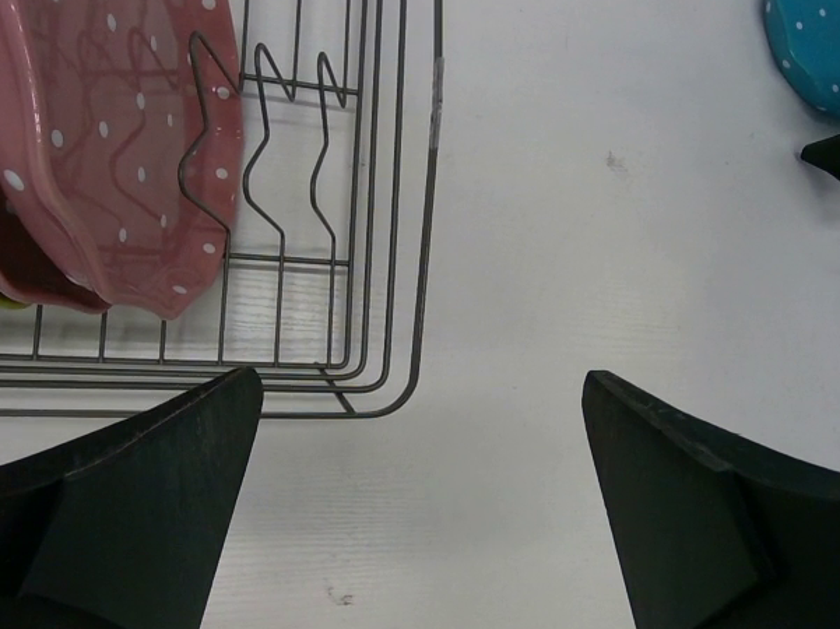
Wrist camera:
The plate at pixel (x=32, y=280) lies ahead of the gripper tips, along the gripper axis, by 2 inches.
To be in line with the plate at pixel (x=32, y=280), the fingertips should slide 6 inches left.
